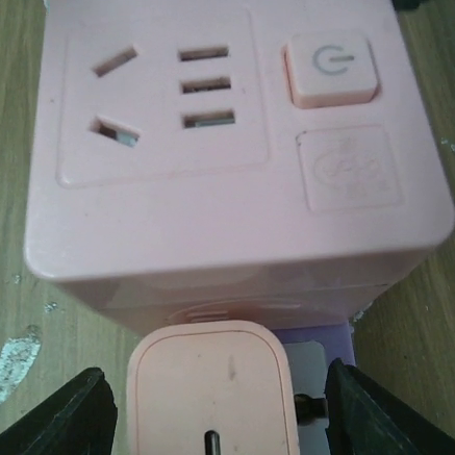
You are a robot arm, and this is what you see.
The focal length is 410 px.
- To bring the purple power strip into the middle of the view after focusing on the pink socket block at (235, 165), should I tell the operator to pan left or right?
= right
- If the pink socket block at (235, 165)'s image x-coordinate (increasing rightward) were mistakenly reported using the purple power strip's, would the value be too large or too small?
= too large
- Reading the photo as a north-up map, which of the purple power strip or the pink socket block at (235, 165) would you reach first when walking in from its northern edge?
= the pink socket block
- Is it correct to say that the purple power strip sits nearer to the camera than the pink socket block at (235, 165)?
= no
- A shout from the camera bounces off each object. Which of the pink socket block at (235, 165) or the purple power strip sends its echo back slower?
= the purple power strip
